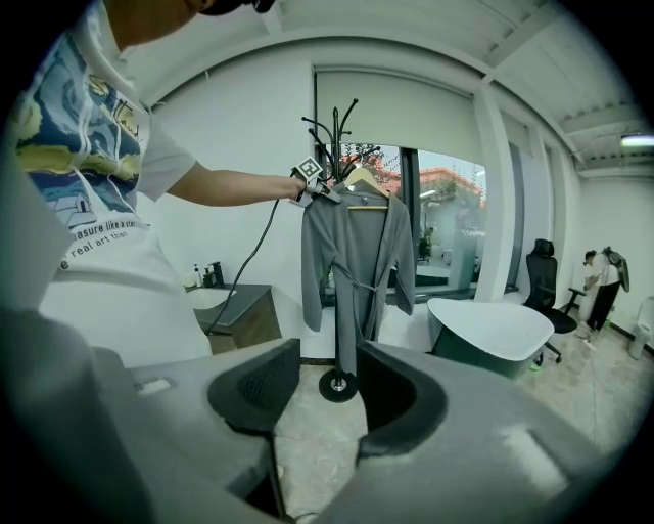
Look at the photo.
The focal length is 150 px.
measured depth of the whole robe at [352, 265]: 0.586 meters.
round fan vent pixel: Not in view.
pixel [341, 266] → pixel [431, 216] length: 1.064 meters.
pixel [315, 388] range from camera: 0.950 meters.
